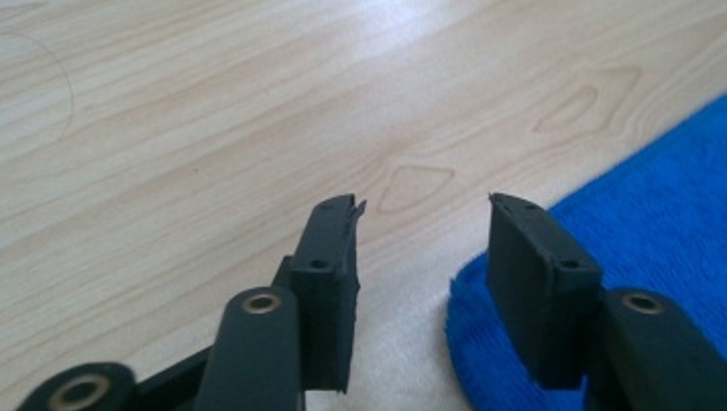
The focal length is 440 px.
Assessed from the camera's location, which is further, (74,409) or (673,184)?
(673,184)

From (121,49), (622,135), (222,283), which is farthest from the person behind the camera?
(121,49)

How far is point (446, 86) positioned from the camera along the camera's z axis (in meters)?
0.177

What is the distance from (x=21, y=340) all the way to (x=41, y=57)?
0.121 meters

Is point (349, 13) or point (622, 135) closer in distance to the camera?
point (622, 135)

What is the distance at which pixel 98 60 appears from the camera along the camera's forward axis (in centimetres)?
18.5

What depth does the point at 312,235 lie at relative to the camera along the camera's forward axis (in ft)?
0.284

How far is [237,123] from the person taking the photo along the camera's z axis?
6.60 inches

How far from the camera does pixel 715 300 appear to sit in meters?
0.130

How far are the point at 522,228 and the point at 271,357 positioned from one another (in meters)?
0.051

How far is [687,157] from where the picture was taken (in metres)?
0.157

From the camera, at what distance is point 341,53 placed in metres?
0.186

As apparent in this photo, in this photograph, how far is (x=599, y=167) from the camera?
6.16 inches

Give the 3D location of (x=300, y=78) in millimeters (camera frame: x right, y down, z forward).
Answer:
(-25, -51, 179)

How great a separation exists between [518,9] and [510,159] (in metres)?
0.088

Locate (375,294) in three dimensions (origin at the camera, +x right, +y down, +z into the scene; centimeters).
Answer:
(0.4, 2.7, 13.4)

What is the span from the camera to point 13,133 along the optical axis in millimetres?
166

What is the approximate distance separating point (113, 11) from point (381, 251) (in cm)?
16.7

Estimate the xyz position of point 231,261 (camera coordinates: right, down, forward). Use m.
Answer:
(-0.041, 0.017, 0.139)

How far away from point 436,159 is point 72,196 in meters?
0.126

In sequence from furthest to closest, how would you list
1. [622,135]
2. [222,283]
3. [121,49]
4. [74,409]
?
[121,49] → [622,135] → [222,283] → [74,409]

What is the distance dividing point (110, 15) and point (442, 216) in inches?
6.82

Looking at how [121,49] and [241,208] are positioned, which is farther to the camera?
[121,49]
